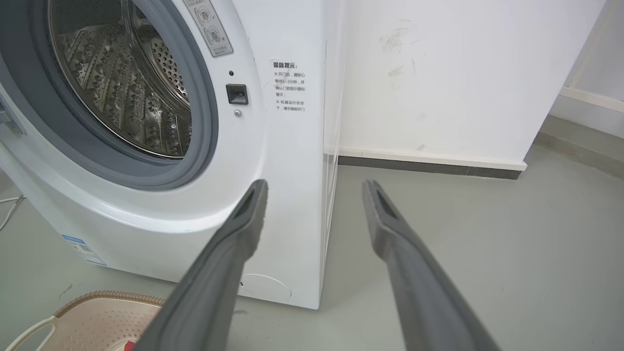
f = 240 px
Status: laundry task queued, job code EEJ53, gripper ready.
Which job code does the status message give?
The job code is EEJ53.
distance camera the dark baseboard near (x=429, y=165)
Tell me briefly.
905 millimeters, roughly.
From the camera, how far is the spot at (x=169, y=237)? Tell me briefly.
That's 430 millimeters.
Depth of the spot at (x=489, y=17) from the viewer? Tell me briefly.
About 620 millimeters.
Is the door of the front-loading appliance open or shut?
The door is open.
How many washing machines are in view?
One
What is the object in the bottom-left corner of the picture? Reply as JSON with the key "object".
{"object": "basket"}
